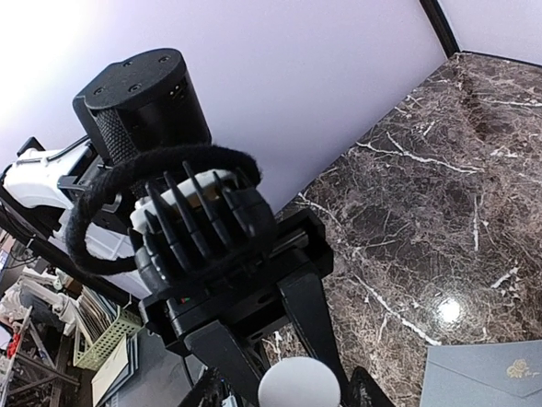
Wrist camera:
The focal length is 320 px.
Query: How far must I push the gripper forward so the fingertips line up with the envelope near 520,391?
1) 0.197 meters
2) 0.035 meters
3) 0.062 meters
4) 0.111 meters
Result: 3) 0.062 meters
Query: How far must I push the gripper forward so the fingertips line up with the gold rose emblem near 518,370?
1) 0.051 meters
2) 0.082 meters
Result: 2) 0.082 meters
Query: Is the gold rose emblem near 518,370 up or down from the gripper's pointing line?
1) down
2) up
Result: 1) down
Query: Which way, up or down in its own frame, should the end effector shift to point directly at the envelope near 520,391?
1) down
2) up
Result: 1) down
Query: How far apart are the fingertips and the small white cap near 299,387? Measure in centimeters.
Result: 1.5 centimeters
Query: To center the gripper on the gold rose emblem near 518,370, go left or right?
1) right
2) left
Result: 1) right
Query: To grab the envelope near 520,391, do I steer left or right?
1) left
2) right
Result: 2) right
